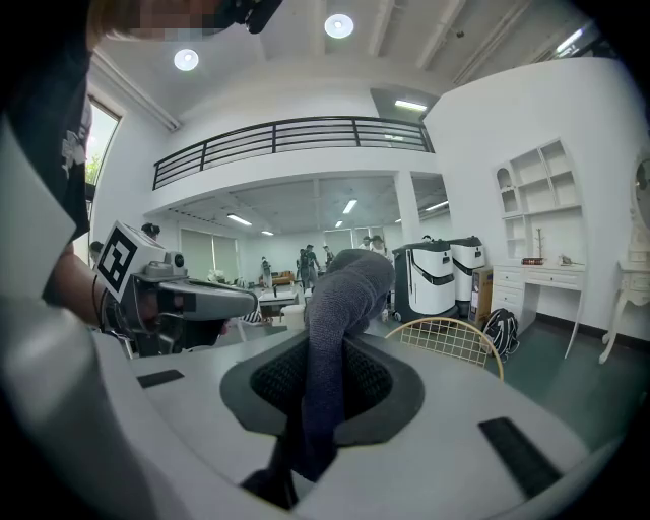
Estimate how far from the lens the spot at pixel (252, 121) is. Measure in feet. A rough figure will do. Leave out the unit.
8
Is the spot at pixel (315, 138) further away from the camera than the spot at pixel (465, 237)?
Yes.
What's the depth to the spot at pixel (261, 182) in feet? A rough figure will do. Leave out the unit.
8
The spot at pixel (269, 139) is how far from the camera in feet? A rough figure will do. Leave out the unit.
8
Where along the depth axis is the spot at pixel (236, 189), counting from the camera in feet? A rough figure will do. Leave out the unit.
8
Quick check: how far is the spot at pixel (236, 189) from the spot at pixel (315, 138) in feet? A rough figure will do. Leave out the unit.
6
